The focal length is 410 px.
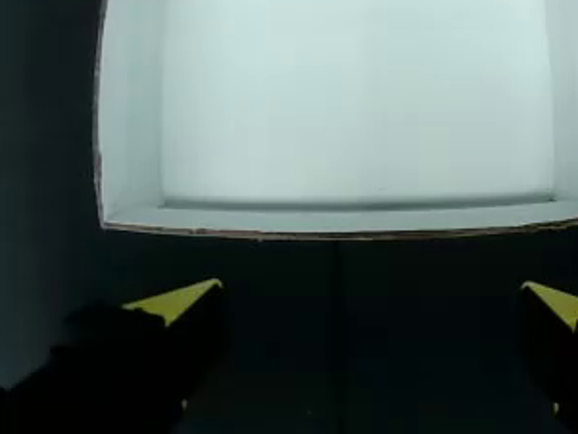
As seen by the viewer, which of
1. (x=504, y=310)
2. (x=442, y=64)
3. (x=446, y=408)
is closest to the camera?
(x=442, y=64)

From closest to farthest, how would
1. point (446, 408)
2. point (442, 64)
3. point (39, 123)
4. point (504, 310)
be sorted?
point (442, 64), point (504, 310), point (446, 408), point (39, 123)

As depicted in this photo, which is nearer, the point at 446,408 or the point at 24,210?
the point at 446,408

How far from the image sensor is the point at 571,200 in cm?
26.6

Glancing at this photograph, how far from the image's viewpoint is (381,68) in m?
0.326

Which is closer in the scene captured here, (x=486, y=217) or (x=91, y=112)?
(x=486, y=217)

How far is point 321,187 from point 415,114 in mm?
104

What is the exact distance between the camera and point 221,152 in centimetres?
36.9

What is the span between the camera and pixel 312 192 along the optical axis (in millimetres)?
358

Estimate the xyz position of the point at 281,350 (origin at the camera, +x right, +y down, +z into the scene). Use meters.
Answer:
(-0.012, 0.135, 0.397)

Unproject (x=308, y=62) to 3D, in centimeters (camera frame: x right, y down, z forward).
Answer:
(1.5, -13.5, 33.8)

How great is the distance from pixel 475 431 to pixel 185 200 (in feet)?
1.296

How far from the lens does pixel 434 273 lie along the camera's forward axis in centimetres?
35.1

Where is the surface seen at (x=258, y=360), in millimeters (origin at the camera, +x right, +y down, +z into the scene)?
(-36, 149, 405)

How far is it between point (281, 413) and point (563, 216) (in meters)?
0.347

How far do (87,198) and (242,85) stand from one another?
219mm

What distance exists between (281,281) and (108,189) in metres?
0.177

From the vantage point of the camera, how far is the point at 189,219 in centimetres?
29.9

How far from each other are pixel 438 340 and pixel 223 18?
371 millimetres

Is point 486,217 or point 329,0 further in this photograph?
point 329,0

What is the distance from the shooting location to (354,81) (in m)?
0.333

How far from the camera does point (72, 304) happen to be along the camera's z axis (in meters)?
0.448

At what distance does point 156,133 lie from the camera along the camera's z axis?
37.2cm
